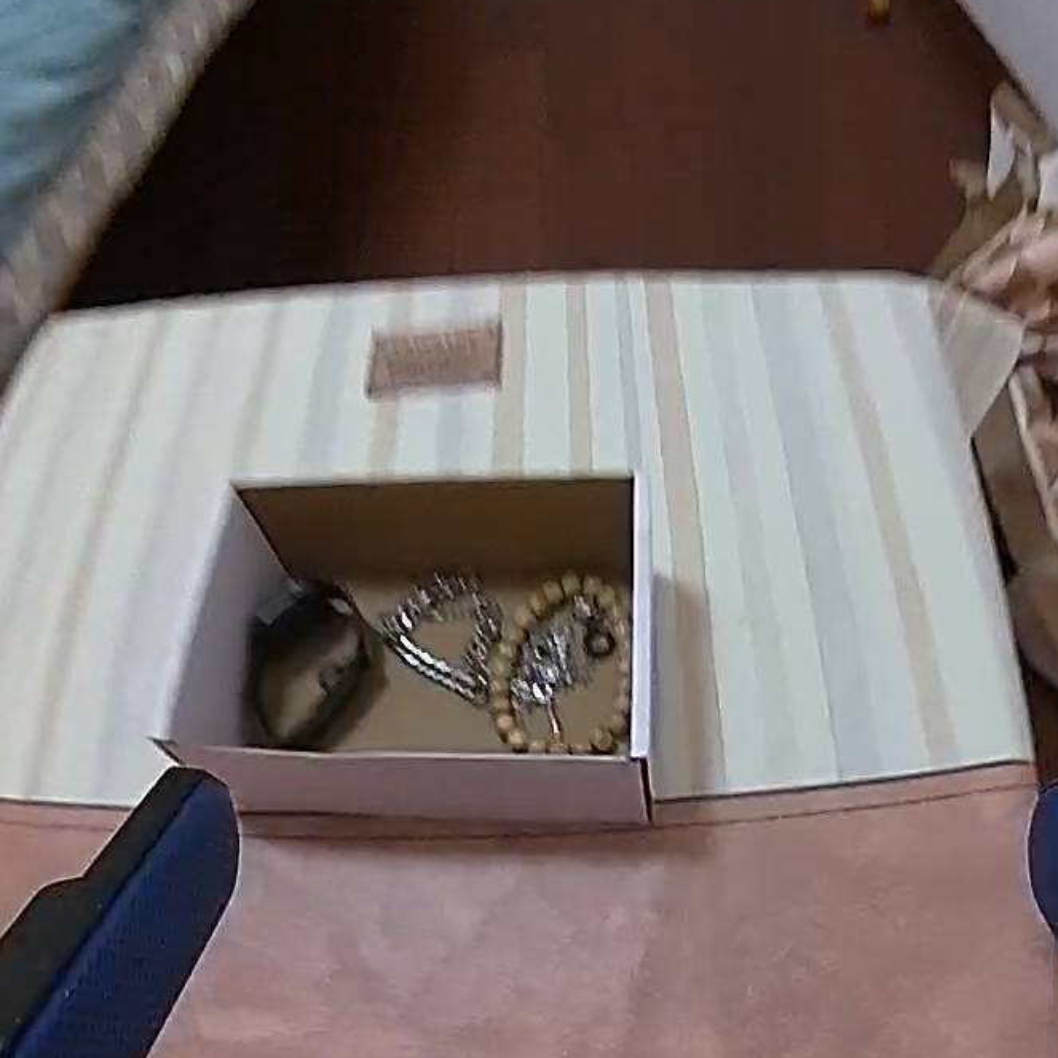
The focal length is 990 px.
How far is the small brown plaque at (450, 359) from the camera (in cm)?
56.2
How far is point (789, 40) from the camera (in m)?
1.602
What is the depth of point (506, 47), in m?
1.640
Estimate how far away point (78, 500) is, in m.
0.488
